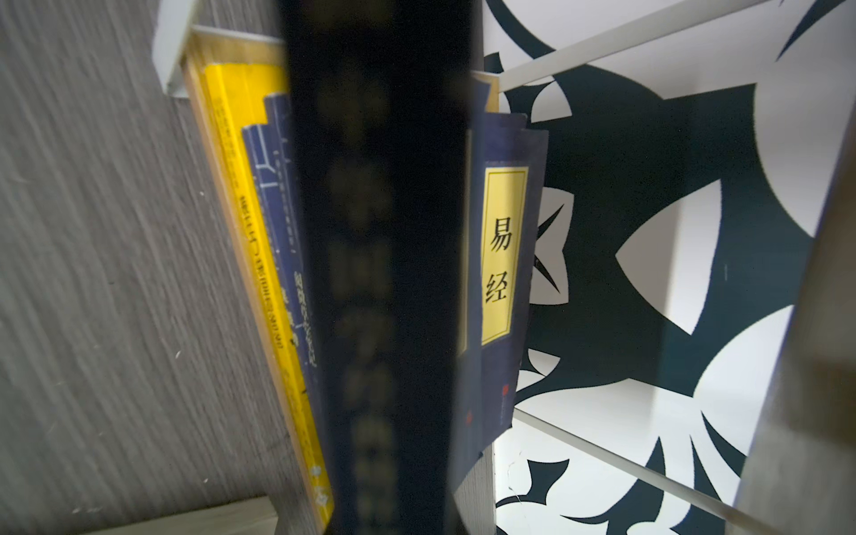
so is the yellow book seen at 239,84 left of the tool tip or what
Yep.
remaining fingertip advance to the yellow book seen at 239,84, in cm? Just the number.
5.1
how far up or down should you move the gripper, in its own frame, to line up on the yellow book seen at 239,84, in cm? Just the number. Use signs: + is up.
9.4
